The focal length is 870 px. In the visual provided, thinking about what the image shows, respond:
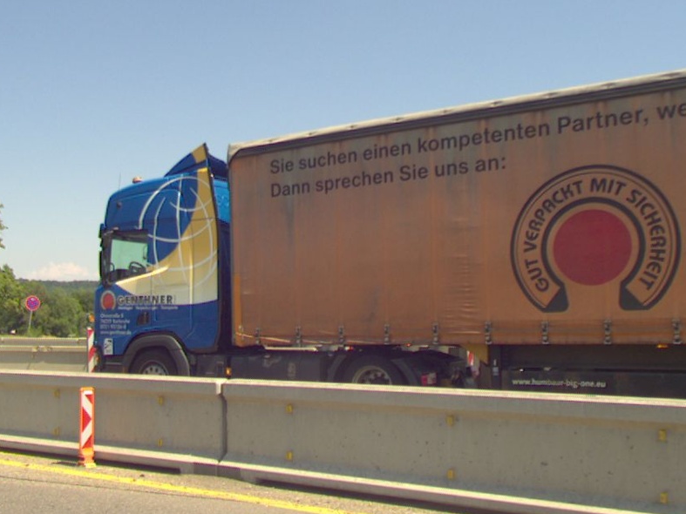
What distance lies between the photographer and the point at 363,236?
11.7 m

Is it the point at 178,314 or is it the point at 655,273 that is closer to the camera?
the point at 655,273

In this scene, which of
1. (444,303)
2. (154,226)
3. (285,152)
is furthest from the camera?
(154,226)

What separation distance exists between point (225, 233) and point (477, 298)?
387cm

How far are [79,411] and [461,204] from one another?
548 cm

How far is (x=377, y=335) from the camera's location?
11495 millimetres

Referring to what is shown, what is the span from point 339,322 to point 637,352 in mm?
3642

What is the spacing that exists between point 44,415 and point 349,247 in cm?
500

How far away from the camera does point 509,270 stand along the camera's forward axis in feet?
35.2

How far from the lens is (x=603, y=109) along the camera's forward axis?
10.4 metres

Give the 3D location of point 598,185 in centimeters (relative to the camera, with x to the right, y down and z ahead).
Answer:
(284, -78, 1032)

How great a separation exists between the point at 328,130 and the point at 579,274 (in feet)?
12.6

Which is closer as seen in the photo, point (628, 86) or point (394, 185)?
point (628, 86)

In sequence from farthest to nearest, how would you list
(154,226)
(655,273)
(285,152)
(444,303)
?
(154,226)
(285,152)
(444,303)
(655,273)

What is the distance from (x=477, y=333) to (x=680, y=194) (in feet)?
8.79

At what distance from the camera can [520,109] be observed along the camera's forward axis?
35.4 feet

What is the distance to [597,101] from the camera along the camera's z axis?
10.4 meters

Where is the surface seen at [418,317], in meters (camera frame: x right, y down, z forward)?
(0.93, 0.75, 11.23)

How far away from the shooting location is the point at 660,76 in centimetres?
1012

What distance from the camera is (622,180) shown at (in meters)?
10.2

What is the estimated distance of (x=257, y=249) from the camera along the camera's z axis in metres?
12.3

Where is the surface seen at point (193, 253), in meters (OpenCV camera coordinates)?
(-2.27, -0.05, 12.91)

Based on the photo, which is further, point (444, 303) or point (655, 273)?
point (444, 303)
